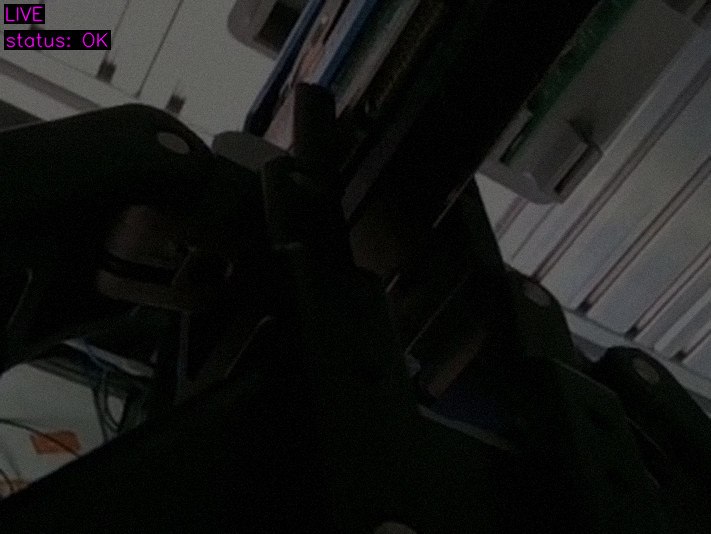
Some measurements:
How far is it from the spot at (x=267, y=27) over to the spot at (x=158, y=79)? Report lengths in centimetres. About 7.2cm.
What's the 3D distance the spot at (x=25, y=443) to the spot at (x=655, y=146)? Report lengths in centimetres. About 140.9cm.
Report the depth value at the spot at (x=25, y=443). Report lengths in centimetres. About 152.9cm.
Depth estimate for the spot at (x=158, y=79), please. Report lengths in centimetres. About 41.8cm.
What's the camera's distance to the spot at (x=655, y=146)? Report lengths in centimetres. About 44.7cm.
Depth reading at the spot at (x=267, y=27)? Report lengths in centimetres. About 38.6cm.
